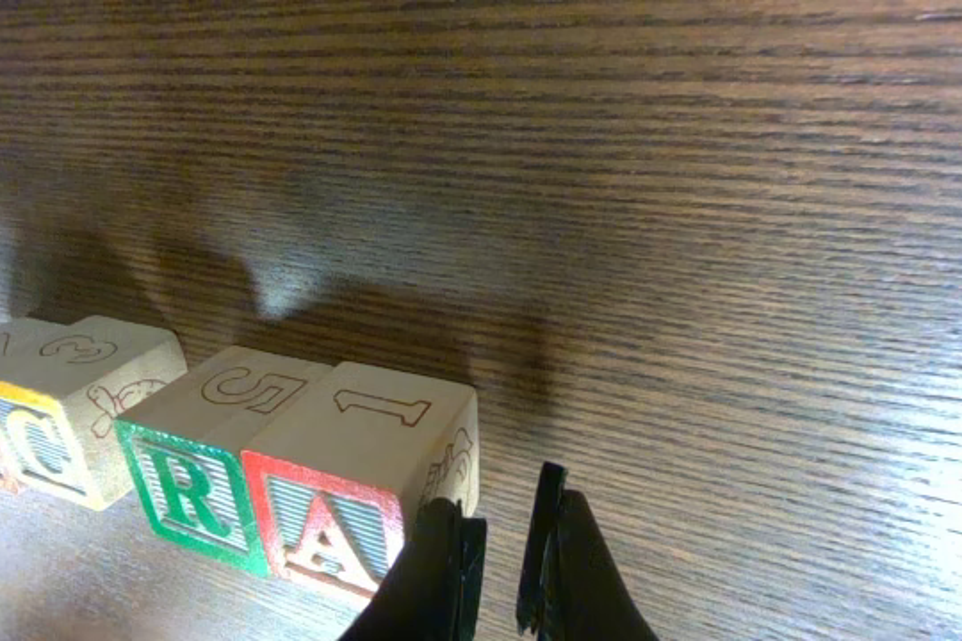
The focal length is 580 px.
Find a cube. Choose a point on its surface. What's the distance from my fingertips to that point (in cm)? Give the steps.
Where the fingertips would meet: pixel (467, 530), depth ≈ 9.5 cm
Cube: pixel (186, 433), depth ≈ 10.1 cm
Ahead = object depth - fingertip depth = 10.1 - 9.5 = 0.6 cm
Right of the fingertips ≈ -4.9 cm
Down from the fingertips ≈ -1.5 cm
Straight-line distance = √(ahead² + right² + down²) = √(0.6² + (-4.9)² + (-1.5)²) = 5.2 cm
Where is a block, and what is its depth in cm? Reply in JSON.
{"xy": [52, 394], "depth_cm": 11.4}
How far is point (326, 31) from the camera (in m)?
0.09
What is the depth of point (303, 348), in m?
0.12
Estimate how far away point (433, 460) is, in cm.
9.5
